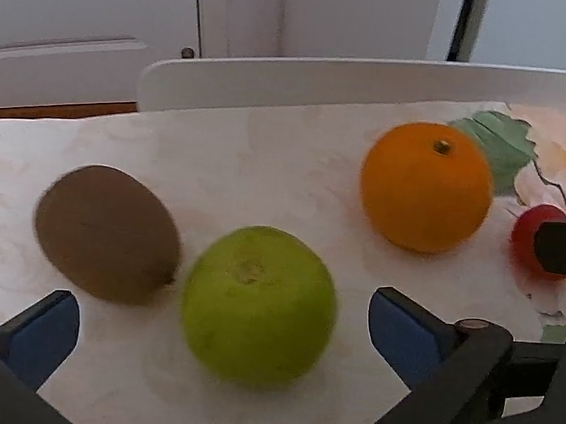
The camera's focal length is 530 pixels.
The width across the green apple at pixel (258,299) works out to 50 mm.
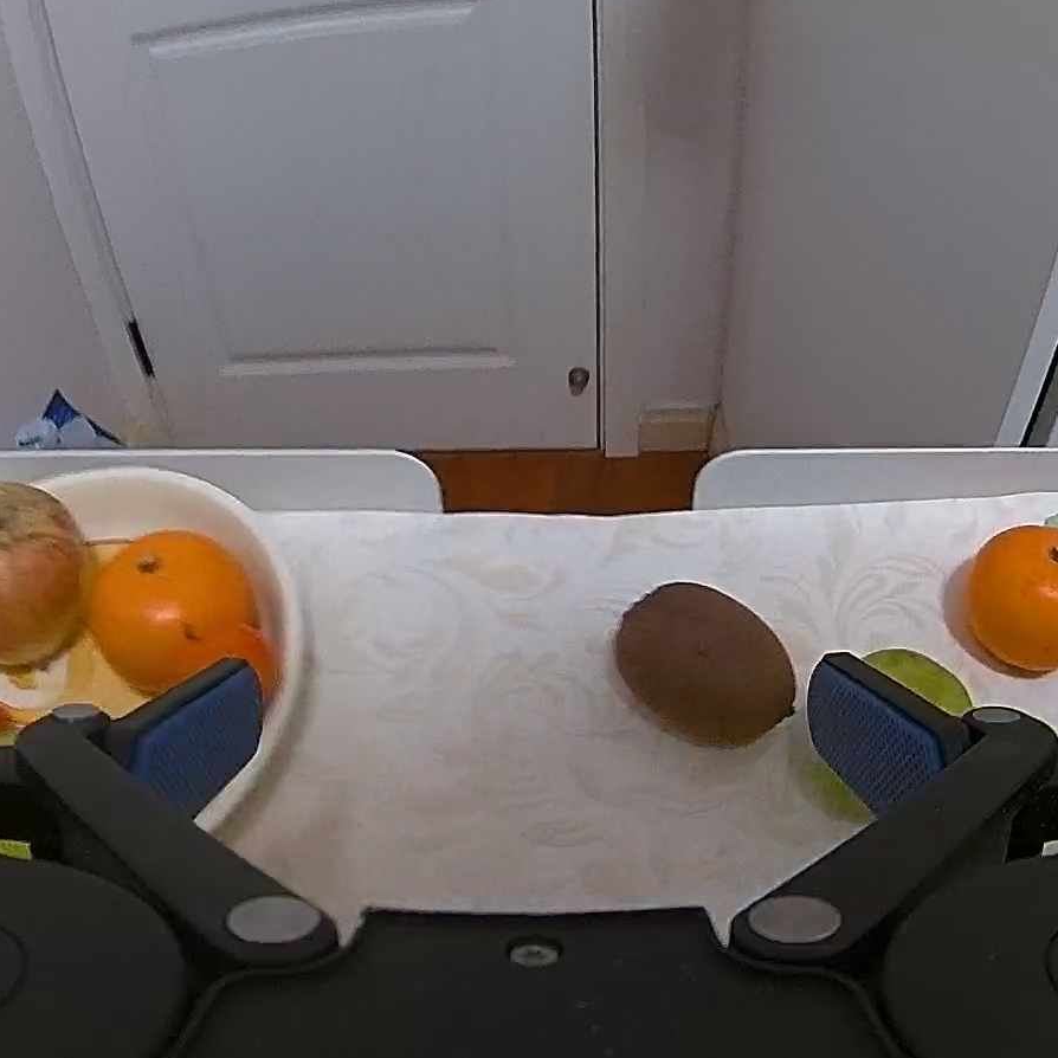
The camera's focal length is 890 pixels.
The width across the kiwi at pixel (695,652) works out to 62 mm.
